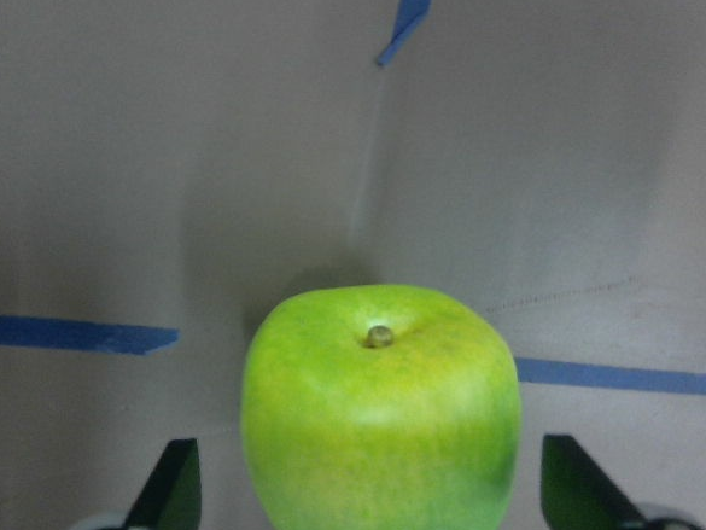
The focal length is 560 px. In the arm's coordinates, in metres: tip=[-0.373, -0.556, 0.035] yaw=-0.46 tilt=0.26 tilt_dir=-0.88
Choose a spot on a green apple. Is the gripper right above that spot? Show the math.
Green apple: pixel (383, 400)
Where the gripper would land: (366, 449)
Gap right in the image ≈ 0.000 m
Gap up in the image ≈ 0.023 m
Image right, in the arm's axes = (cos(yaw), sin(yaw)) = (cos(-0.46), sin(-0.46)) = (0.896, -0.444)
Image up, in the arm's axes = (-sin(yaw), cos(yaw)) = (0.444, 0.896)
Move = gap right * image right + gap up * image up = 0.000 * (0.896, -0.444) + 0.023 * (0.444, 0.896) = (0.010, 0.021) m
New position = tip + move = (-0.373, -0.556) + (0.010, 0.021) = (-0.363, -0.535) m
Length of the move = sqrt(0.010^2 + 0.021^2) = 0.023 m
Lined up (within 0.02 m)? 0.023 >= 0.02, so no
